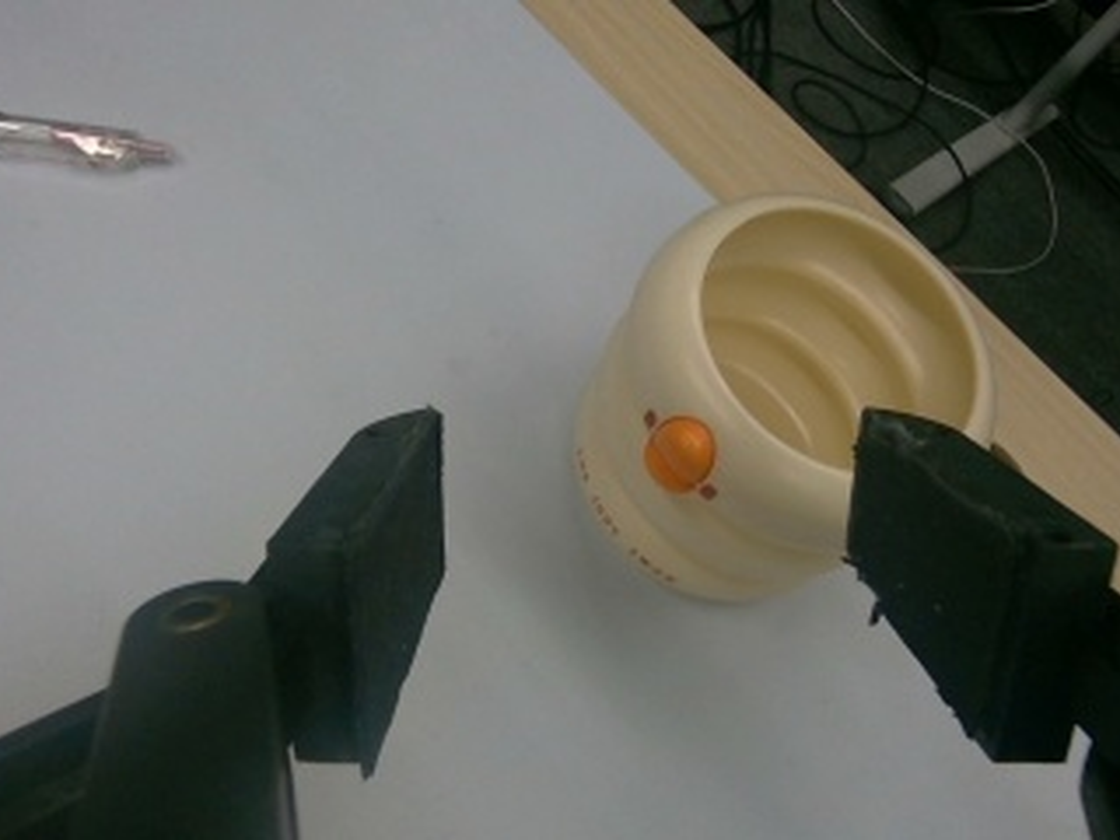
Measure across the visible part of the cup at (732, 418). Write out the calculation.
Physical size ≈ 12.8 cm
Opposite edges: (603, 526), (929, 255)
Size in pixels = √((929 - 603)² + (526 - 255)²) = 424 px
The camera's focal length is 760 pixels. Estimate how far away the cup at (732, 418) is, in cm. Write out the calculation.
Depth = focal length · physical size / size in pixels = 760 · 12.8 / 424 = 22.9 cm
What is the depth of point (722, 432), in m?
0.178
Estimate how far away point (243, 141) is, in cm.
29.3
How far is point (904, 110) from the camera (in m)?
1.363
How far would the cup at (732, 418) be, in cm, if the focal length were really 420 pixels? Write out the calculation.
Depth = focal length · physical size / size in pixels = 420 · 12.8 / 424 = 12.7 cm
